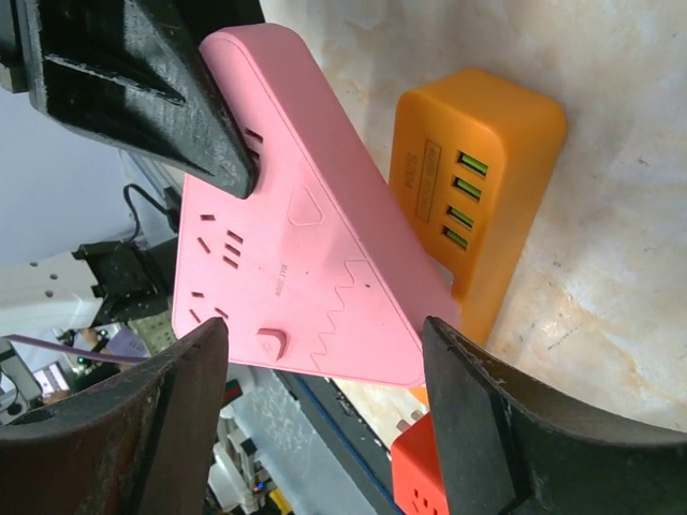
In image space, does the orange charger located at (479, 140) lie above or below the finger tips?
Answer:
above
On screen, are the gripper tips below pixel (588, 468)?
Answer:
no
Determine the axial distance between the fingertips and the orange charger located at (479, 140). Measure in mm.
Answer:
approx. 37 mm
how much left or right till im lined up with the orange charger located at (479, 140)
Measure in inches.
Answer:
1.8 in right
